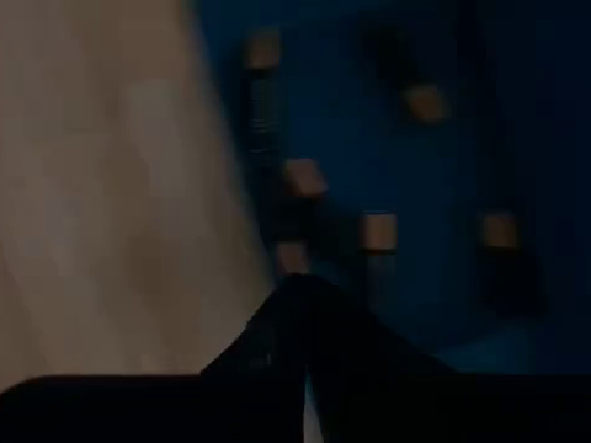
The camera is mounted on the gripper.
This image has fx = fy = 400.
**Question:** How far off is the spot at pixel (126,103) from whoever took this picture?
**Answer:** Somewhere near 6.5 inches.

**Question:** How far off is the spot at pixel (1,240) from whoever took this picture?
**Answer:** Somewhere near 6.2 inches.

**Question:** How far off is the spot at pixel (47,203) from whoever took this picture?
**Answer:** Somewhere near 6.3 inches.

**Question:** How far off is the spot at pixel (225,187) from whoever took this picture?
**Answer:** Somewhere near 6.9 inches.

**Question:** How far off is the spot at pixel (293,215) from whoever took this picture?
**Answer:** Somewhere near 7.1 inches.

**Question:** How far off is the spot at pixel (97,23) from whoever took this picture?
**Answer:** Somewhere near 6.4 inches.

